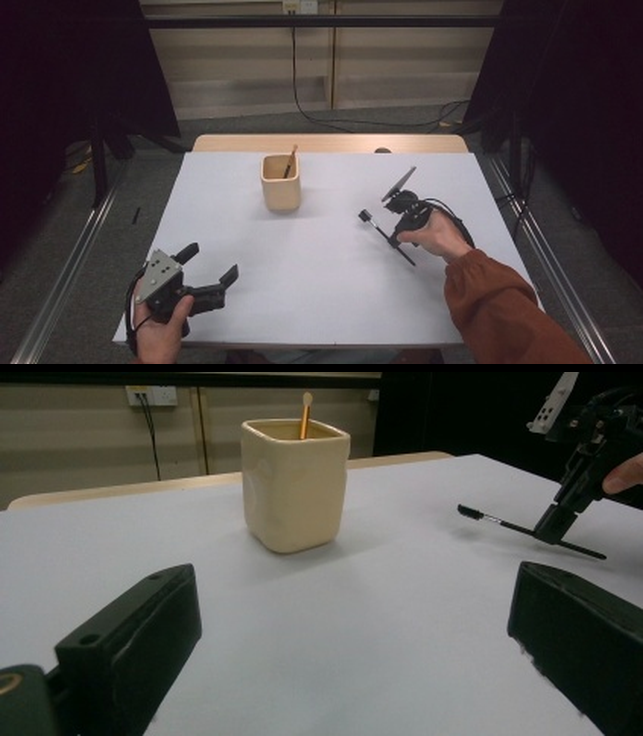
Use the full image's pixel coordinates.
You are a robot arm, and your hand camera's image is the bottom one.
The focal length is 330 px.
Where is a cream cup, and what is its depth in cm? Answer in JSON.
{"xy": [295, 479], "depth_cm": 27.5}
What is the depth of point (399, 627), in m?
0.252
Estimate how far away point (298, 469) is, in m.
0.272
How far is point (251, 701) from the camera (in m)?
0.191
